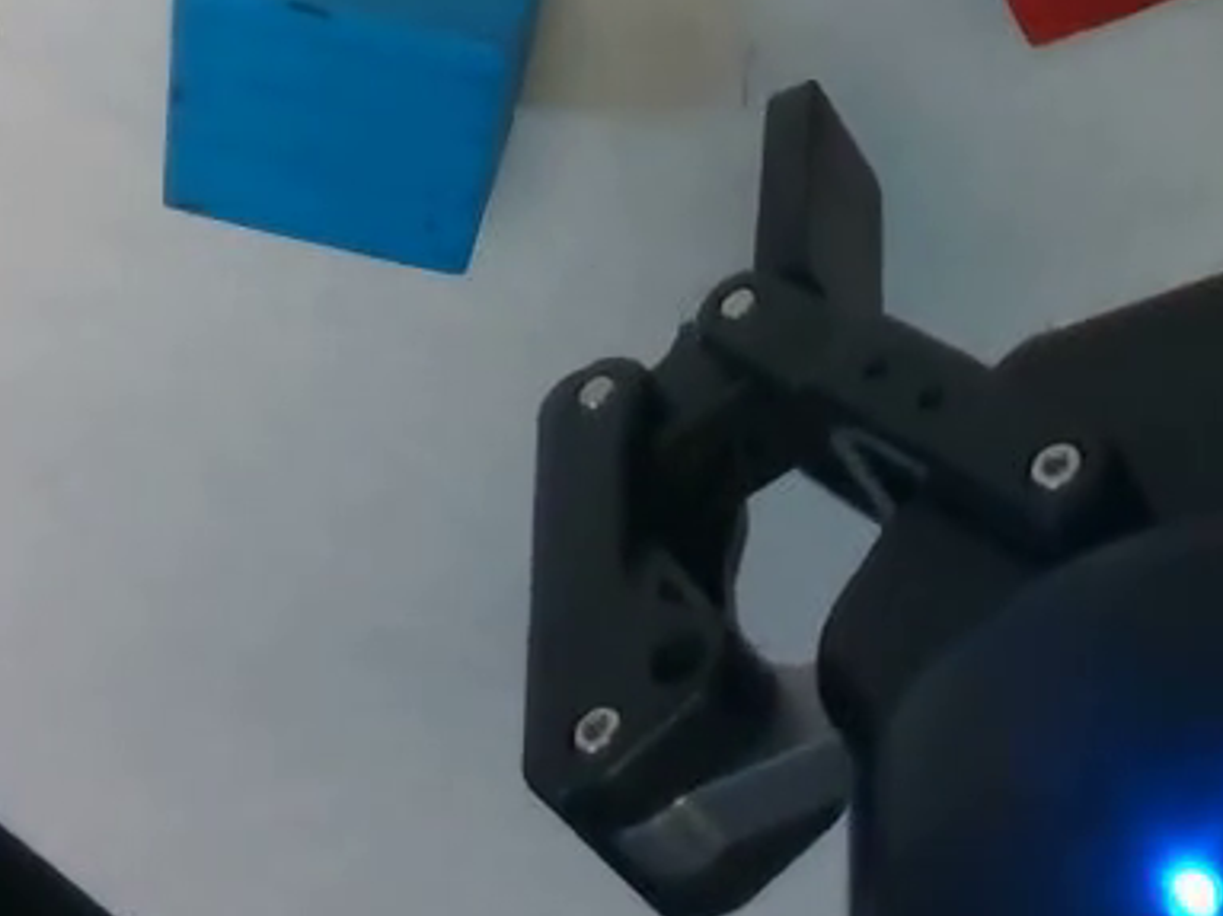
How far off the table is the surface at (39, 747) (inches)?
0.0 inches.
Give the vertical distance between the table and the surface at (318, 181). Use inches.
1.9 inches.
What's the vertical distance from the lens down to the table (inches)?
11.4 inches.
